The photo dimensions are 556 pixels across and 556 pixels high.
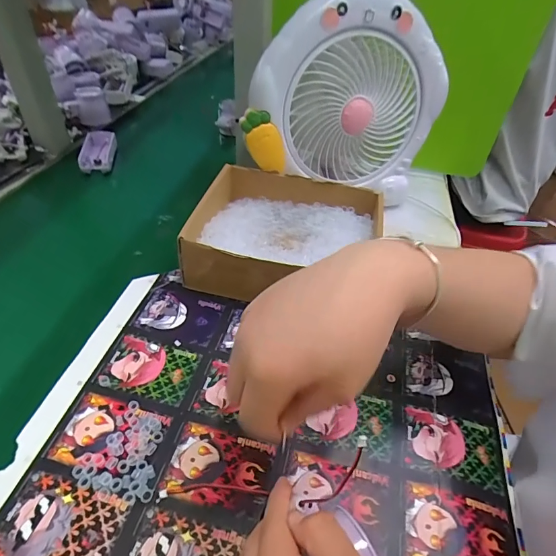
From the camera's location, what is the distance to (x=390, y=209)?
22.85 inches

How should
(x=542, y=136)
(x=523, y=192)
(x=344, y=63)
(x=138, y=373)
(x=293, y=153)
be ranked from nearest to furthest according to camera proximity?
1. (x=138, y=373)
2. (x=344, y=63)
3. (x=293, y=153)
4. (x=542, y=136)
5. (x=523, y=192)

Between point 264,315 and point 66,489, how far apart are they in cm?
21.6

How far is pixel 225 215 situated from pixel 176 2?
0.932 metres

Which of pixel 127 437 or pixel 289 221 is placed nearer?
pixel 127 437

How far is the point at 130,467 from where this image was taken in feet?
0.974

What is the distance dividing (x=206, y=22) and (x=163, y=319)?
1.047 meters

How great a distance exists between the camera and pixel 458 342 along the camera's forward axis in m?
0.322

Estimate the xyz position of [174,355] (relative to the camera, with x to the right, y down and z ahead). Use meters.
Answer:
(-0.101, 0.075, 0.374)

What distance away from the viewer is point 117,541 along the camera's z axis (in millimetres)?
265

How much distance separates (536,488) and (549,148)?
0.888 m

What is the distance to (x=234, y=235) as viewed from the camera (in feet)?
1.505

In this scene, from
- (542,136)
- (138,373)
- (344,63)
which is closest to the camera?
(138,373)

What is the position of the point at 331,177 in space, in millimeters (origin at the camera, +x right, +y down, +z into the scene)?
(78, -146, 558)

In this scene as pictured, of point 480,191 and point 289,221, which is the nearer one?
point 289,221

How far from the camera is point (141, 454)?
0.304 meters

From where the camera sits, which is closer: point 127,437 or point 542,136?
point 127,437

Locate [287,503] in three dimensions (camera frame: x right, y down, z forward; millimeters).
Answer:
(6, 140, 240)

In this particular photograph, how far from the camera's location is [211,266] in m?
0.397

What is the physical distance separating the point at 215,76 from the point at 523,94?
2.851ft

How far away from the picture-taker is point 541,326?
29.7 centimetres

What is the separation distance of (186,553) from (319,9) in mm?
505

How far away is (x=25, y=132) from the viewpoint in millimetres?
601
